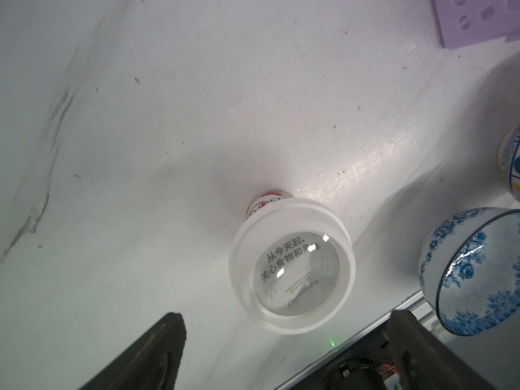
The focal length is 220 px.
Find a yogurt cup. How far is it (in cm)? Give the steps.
Position in the image: (292, 266)
Endpoints: (264, 326), (320, 203)
Size in the image = √((320 − 264)² + (326 − 203)²) = 135 px
Real size ≈ 6.7 cm
Depth = focal length × real size ÷ size in the image = 220 × 6.7 ÷ 135 = 10.9 cm
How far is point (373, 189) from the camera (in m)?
0.199
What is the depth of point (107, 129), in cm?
13.8
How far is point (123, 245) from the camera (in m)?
0.161
